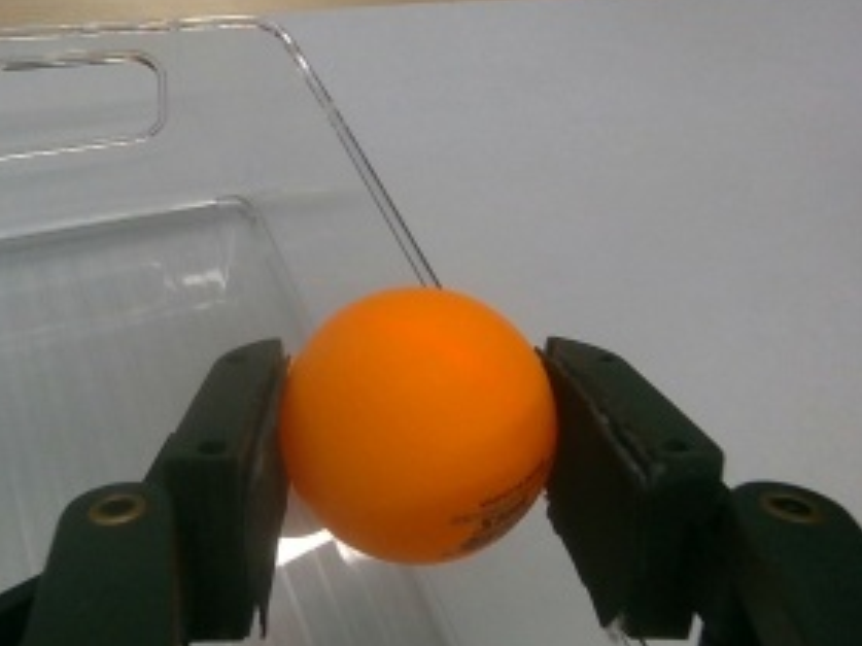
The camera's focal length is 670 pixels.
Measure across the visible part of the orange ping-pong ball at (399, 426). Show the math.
Physical span ~ 3.6 cm
Opposite edges: (282, 426), (557, 426)
Apparent span = 557 - 282 = 275 px
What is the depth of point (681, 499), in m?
0.068
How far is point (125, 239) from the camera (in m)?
0.244
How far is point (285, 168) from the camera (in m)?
0.279
